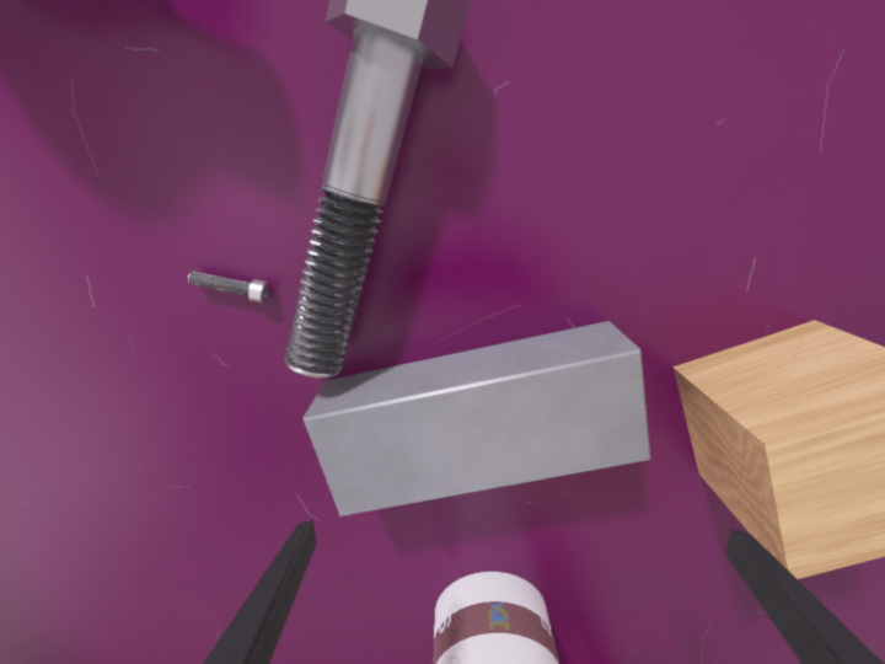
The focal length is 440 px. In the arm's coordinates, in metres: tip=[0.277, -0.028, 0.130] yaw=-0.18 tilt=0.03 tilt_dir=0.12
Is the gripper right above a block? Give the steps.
Block: pixel (482, 419)
Going straight down, the gripper lands at: (496, 427)
Gap right in the image ≈ -0.004 m
Gap up in the image ≈ 0.002 m
Image right, in the arm's axes = (cos(yaw), sin(yaw)) = (cos(-0.18), sin(-0.18)) = (0.984, -0.179)
Image up, in the arm's axes = (-sin(yaw), cos(yaw)) = (0.179, 0.984)
Move = gap right × image right + gap up × image up = -0.004 × (0.984, -0.179) + 0.002 × (0.179, 0.984) = (-0.004, 0.003) m
New position = tip + move = (0.277, -0.028) + (-0.004, 0.003) = (0.273, -0.025) m
Distance to move = √((-0.004)² + 0.003²) = 0.005 m
Lined up (within 0.02 m)? 0.005 < 0.02, so yes
